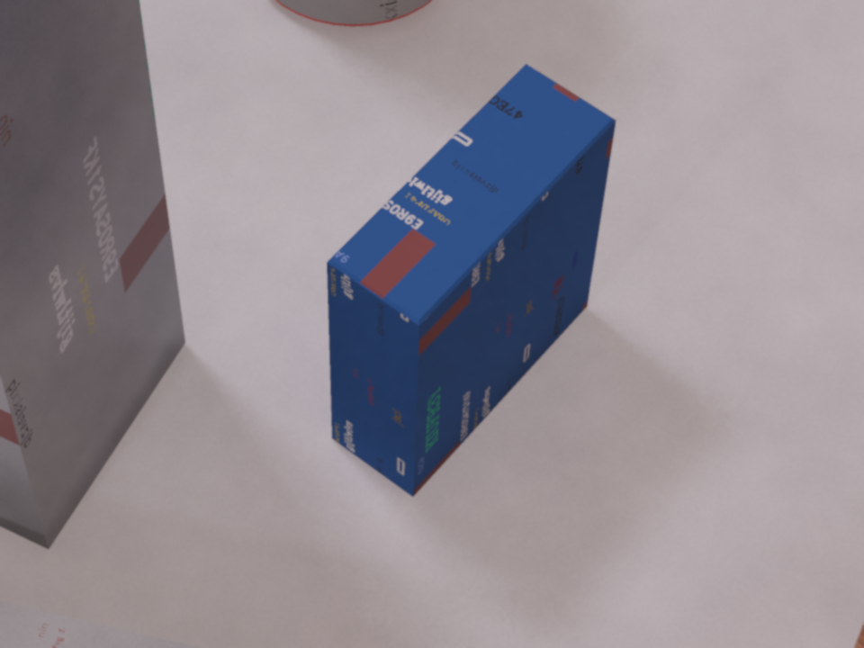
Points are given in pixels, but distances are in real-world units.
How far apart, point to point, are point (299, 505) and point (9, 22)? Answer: 0.187 m
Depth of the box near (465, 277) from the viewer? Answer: 0.508 m
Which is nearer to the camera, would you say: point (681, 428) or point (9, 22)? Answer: Point (9, 22)
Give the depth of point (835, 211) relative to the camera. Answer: 0.625 m
